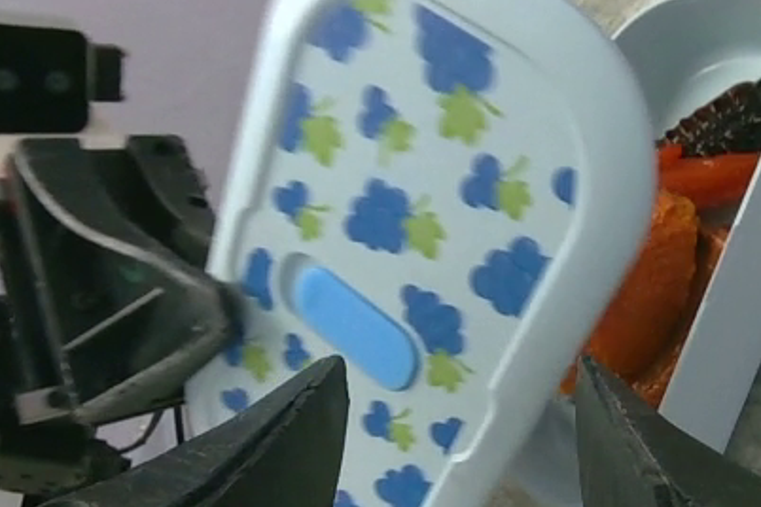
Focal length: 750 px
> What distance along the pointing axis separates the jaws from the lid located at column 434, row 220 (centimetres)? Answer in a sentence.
The lid located at column 434, row 220 is 3.3 centimeters ahead.
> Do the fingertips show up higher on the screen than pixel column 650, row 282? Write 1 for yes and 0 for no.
0.
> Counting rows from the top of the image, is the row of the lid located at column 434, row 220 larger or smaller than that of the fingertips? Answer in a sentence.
The row number is smaller for the lid located at column 434, row 220.
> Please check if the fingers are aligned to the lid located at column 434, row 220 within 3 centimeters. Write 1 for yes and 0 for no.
1
